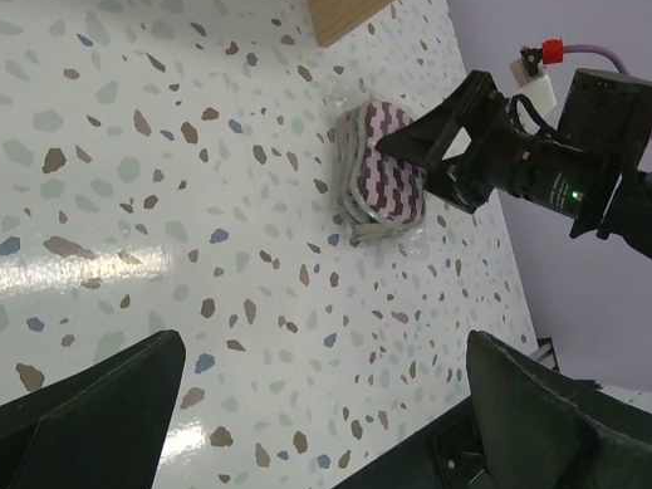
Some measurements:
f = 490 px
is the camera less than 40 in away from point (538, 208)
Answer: Yep.
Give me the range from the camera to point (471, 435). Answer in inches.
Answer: 21.9
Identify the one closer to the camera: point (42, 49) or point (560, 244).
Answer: point (42, 49)
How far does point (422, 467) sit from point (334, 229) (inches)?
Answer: 10.5
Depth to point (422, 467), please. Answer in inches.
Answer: 19.9
